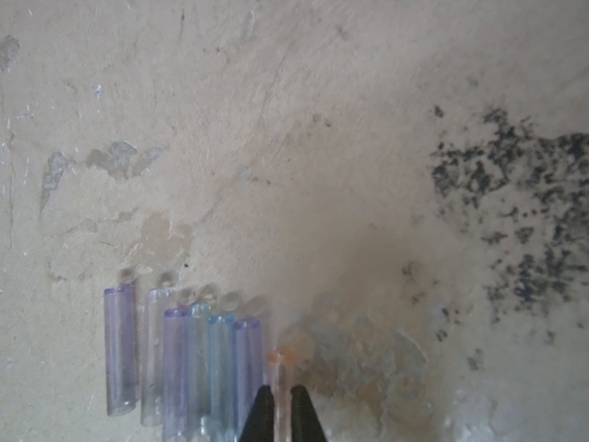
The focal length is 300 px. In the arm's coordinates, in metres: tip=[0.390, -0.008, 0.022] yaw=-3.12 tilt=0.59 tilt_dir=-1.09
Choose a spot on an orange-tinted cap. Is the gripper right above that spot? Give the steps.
Orange-tinted cap: pixel (281, 369)
Spot straight below the gripper: (291, 389)
Gap right in the picture ≈ -0.004 m
Gap up in the picture ≈ 0.007 m
Picture right, in the arm's axes = (cos(yaw), sin(yaw)) = (cos(-3.12), sin(-3.12)) = (-1.000, -0.022)
Picture up, in the arm's axes = (-sin(yaw), cos(yaw)) = (0.022, -1.000)
Move = gap right · picture right + gap up · picture up = -0.004 · (-1.000, -0.022) + 0.007 · (0.022, -1.000) = (0.004, -0.007) m
New position = tip + move = (0.390, -0.008) + (0.004, -0.007) = (0.394, -0.015) m
Length of the move = √(0.004² + (-0.007)²) = 0.008 m
Lined up (within 0.02 m)? 0.008 < 0.02, so yes
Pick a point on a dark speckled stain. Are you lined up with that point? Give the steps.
Dark speckled stain: pixel (536, 210)
Spot straight below the gripper: (291, 389)
Gap right in the picture ≈ 0.074 m
Gap up in the picture ≈ 0.057 m
Picture right, in the arm's axes = (cos(yaw), sin(yaw)) = (cos(-3.12), sin(-3.12)) = (-1.000, -0.022)
Picture up, in the arm's axes = (-sin(yaw), cos(yaw)) = (0.022, -1.000)
Move = gap right · picture right + gap up · picture up = 0.074 · (-1.000, -0.022) + 0.057 · (0.022, -1.000) = (-0.073, -0.059) m
New position = tip + move = (0.390, -0.008) + (-0.073, -0.059) = (0.317, -0.067) m
Length of the move = √((-0.073)² + (-0.059)²) = 0.094 m
Lined up (within 0.02 m)? 0.094 ≥ 0.02, so no
